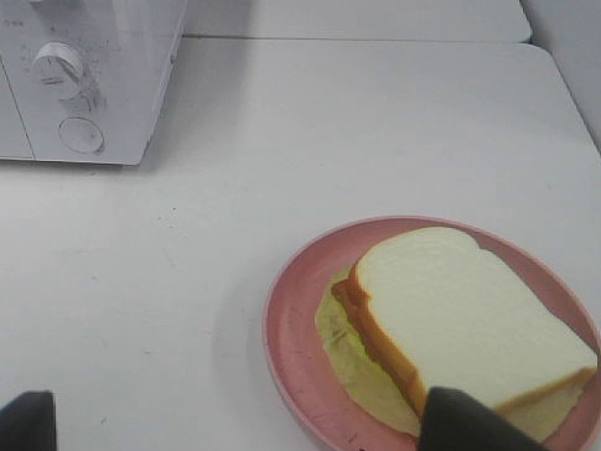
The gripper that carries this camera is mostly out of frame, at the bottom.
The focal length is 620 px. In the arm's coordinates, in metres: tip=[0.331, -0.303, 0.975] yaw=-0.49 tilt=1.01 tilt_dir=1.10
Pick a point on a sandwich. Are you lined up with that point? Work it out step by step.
Sandwich: pixel (461, 311)
Where the gripper would land if lowered straight down: below the picture
Gap right in the picture ≈ 0.135 m
Gap up in the picture ≈ 0.158 m
Picture right, in the arm's axes = (cos(yaw), sin(yaw)) = (cos(-0.49), sin(-0.49)) = (0.882, -0.471)
Picture up, in the arm's axes = (-sin(yaw), cos(yaw)) = (0.471, 0.882)
Move = gap right * picture right + gap up * picture up = 0.135 * (0.882, -0.471) + 0.158 * (0.471, 0.882) = (0.193, 0.076) m
Target = tip + move = (0.331, -0.303) + (0.193, 0.076) = (0.524, -0.227) m
Distance to move = sqrt(0.193^2 + 0.076^2) = 0.207 m
Lined up (within 0.02 m)? 0.207 >= 0.02, so no
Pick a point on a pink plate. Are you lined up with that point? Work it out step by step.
Pink plate: pixel (294, 359)
Where the gripper would land if lowered straight down: below the picture
Gap right in the picture ≈ 0.038 m
Gap up in the picture ≈ 0.150 m
Picture right, in the arm's axes = (cos(yaw), sin(yaw)) = (cos(-0.49), sin(-0.49)) = (0.882, -0.471)
Picture up, in the arm's axes = (-sin(yaw), cos(yaw)) = (0.471, 0.882)
Move = gap right * picture right + gap up * picture up = 0.038 * (0.882, -0.471) + 0.150 * (0.471, 0.882) = (0.104, 0.114) m
Target = tip + move = (0.331, -0.303) + (0.104, 0.114) = (0.435, -0.189) m
Distance to move = sqrt(0.104^2 + 0.114^2) = 0.154 m
Lined up (within 0.02 m)? 0.154 >= 0.02, so no
